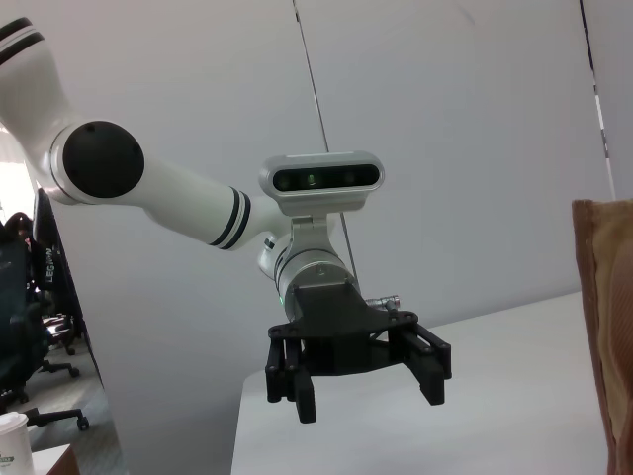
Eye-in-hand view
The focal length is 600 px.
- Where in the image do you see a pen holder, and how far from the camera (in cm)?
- The camera can't see the pen holder from here.
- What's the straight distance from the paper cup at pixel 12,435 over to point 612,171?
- 99.0 cm
